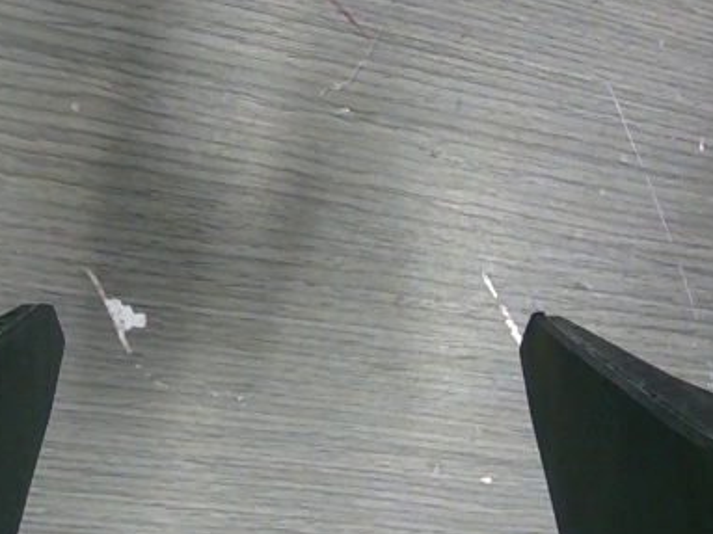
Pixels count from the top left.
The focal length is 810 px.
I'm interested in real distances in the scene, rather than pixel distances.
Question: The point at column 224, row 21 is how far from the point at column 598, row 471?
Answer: 134 millimetres

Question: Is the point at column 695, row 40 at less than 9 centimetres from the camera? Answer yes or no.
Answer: No

